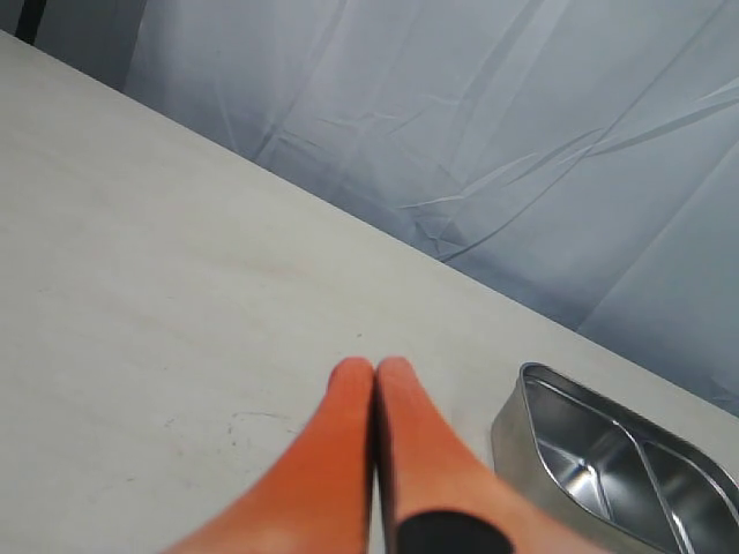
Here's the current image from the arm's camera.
(1) How far away from the viewer does the spot at (233, 180) sit?
Solution: 60.7 cm.
(2) Range to the spot at (658, 34)?
Solution: 63.1 cm.
(3) Which one is farther, camera-wise: the spot at (447, 305) or the spot at (483, 449)?
Solution: The spot at (447, 305).
(4) Would the spot at (290, 125) be farther from the viewpoint than the spot at (217, 301)?
Solution: Yep.
